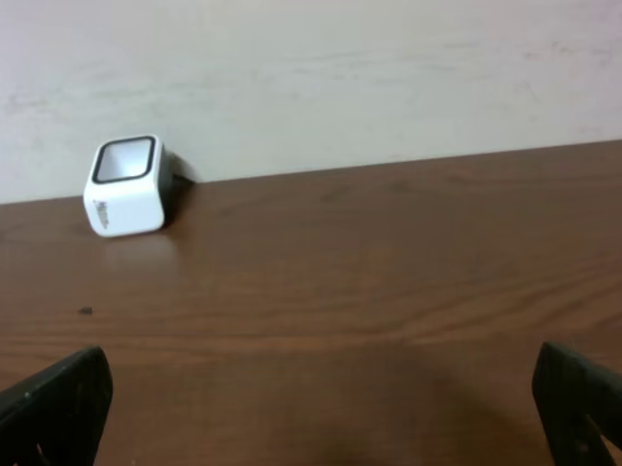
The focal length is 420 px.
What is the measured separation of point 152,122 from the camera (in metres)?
0.573

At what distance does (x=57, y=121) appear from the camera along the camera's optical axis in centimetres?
57.4

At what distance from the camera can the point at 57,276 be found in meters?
0.457

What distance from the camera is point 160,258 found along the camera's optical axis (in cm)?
46.2

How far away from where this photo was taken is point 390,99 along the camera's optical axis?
1.801ft

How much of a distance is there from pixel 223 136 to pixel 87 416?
1.739 feet

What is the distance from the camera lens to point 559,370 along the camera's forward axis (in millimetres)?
86

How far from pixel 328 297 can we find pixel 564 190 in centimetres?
31.7

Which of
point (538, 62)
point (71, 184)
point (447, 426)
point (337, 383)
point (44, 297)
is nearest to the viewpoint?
point (447, 426)

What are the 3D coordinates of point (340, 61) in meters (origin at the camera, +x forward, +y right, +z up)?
(0.525, 0.037, 0.215)

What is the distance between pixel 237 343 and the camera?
1.113ft

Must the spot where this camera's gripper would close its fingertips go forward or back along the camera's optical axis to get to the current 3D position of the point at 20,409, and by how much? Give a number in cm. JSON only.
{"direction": "back", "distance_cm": 2.5}

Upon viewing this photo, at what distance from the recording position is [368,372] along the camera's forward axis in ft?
0.982

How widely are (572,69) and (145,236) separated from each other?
0.573 m

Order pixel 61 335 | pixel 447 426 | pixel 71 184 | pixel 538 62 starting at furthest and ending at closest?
pixel 71 184
pixel 538 62
pixel 61 335
pixel 447 426

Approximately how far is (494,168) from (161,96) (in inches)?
17.73

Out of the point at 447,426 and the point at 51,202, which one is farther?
the point at 51,202

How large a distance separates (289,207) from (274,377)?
261mm

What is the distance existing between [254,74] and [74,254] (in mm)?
310

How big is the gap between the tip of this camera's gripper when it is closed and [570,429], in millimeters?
53

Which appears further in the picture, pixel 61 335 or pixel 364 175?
pixel 364 175

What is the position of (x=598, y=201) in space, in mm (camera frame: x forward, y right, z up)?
(457, 317, 35)

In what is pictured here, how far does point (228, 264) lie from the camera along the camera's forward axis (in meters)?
0.437

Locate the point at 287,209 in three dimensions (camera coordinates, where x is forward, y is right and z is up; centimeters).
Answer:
(52.6, -3.0, 3.0)

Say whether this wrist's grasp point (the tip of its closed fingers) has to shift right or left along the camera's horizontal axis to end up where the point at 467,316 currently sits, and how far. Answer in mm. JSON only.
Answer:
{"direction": "right", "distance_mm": 124}

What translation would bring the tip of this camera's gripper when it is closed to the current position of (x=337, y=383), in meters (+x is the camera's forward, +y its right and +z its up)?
(0.199, 0.018, -0.071)
